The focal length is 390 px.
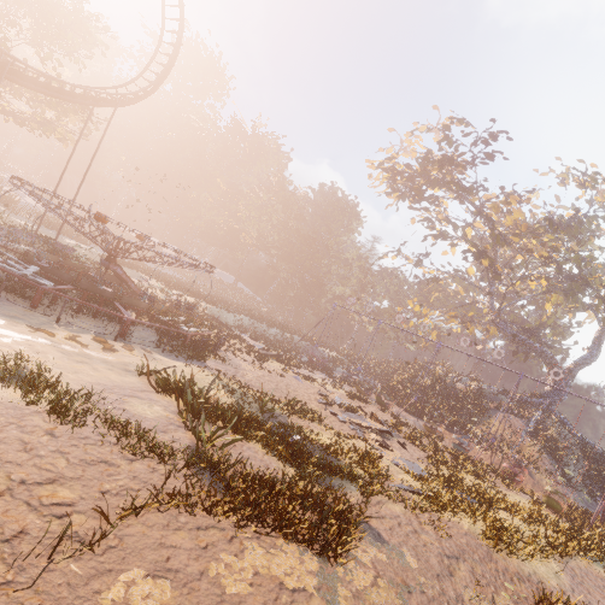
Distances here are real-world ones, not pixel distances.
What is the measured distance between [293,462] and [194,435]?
2658 millimetres

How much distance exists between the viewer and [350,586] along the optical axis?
624 centimetres

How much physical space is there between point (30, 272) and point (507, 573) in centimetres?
1850

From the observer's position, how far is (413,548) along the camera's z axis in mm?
8398

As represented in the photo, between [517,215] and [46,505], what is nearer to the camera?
[46,505]

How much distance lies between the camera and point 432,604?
22.5 feet

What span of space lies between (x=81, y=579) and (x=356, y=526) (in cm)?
517

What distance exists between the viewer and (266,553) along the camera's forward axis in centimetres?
618

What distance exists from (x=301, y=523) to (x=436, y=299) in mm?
61734

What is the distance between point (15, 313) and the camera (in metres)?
13.0

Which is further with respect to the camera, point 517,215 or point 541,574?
point 517,215

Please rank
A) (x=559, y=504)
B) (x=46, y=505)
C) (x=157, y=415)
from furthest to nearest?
(x=559, y=504)
(x=157, y=415)
(x=46, y=505)

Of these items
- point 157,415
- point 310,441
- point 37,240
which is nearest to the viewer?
point 157,415

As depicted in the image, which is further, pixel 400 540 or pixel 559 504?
pixel 559 504

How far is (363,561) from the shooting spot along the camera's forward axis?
7.06 m

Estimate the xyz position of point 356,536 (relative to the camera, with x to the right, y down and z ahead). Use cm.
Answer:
(110, 476, 764)

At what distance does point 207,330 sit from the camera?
69.5 ft

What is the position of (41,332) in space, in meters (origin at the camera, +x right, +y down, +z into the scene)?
(-8.18, 0.96, 12.36)

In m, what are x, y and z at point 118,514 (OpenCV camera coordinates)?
(-2.68, 3.11, 5.65)

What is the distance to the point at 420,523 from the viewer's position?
32.4ft

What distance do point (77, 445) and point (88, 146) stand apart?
3289 inches

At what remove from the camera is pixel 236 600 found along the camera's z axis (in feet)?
16.5

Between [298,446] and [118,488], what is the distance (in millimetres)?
5283
